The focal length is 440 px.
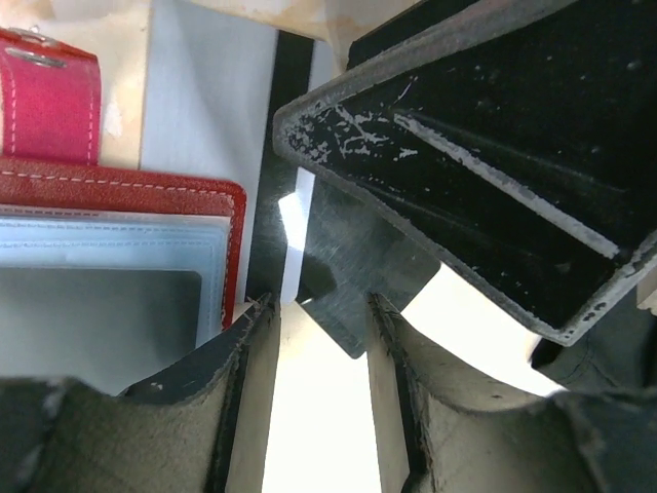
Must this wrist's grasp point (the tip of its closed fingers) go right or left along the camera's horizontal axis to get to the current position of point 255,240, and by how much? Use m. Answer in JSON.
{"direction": "left", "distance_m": 0.021}

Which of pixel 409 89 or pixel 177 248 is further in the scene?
pixel 177 248

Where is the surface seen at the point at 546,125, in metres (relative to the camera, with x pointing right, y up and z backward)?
(0.037, 0.021, -0.076)

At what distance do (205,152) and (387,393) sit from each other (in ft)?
0.280

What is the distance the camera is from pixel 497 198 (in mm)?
89

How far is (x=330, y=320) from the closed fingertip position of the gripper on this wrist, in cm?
1.9

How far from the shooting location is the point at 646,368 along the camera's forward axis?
270mm

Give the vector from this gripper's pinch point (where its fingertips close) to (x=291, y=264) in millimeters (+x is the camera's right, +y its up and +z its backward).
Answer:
(-10, 13, -4)

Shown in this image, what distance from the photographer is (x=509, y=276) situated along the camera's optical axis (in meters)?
0.090

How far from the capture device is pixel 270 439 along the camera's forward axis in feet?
0.550

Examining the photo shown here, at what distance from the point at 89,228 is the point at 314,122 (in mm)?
67

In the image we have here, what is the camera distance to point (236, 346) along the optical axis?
0.098 metres

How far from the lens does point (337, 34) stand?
141mm

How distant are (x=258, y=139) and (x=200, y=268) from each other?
4.4cm

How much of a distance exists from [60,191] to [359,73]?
8.2 centimetres

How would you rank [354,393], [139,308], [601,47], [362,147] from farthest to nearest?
[354,393] > [139,308] > [362,147] > [601,47]

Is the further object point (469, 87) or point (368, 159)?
point (368, 159)

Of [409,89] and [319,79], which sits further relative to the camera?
[319,79]

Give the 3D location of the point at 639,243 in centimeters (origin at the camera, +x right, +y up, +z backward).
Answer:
(4.6, 0.0, -6.6)

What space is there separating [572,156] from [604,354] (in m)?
0.216

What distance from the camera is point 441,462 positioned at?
2.14 inches

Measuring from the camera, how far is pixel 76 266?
0.117 metres

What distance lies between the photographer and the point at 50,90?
109mm

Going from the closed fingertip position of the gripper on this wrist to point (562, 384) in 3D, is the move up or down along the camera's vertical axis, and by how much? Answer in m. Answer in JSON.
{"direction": "down", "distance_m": 0.055}

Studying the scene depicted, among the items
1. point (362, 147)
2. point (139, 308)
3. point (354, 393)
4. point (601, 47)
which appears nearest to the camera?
point (601, 47)

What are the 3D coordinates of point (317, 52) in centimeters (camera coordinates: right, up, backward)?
(-0.4, 6.1, -13.9)
